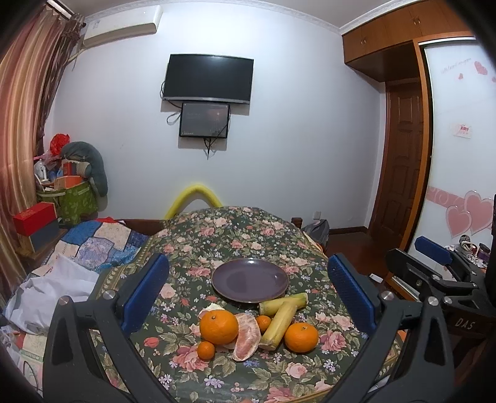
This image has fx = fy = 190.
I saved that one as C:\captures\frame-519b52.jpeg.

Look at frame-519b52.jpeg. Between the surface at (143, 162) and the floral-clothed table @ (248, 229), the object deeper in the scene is the surface at (143, 162).
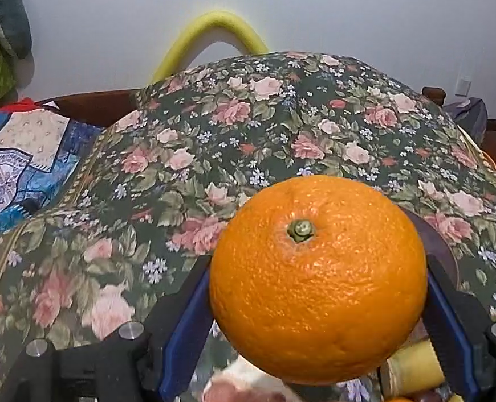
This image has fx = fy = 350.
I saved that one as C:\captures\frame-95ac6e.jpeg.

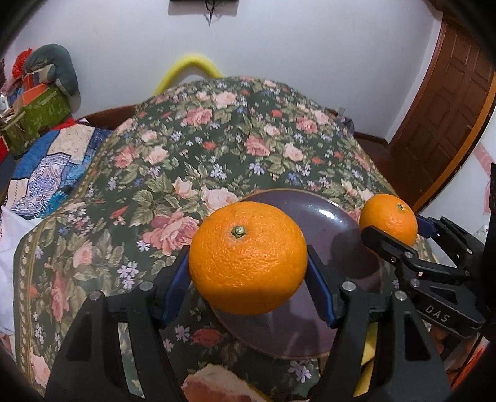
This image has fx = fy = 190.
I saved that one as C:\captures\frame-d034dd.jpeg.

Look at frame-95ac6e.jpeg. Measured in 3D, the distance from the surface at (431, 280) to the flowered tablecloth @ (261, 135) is 17 inches.
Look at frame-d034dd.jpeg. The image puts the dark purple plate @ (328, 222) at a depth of 9 inches.
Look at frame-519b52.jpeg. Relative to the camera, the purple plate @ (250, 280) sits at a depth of 18 inches.
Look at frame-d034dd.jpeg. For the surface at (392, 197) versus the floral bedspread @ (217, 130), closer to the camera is the surface at (392, 197).
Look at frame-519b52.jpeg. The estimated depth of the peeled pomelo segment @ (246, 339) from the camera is 10 inches.
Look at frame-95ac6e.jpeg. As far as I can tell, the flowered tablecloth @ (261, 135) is 19 inches from the camera.
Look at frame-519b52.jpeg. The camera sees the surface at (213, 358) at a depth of 9 inches.
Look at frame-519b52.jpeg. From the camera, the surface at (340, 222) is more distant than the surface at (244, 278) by 66 inches.
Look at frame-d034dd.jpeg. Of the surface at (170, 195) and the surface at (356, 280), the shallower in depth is the surface at (356, 280).
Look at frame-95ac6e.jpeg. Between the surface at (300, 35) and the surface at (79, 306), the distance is 55 inches.
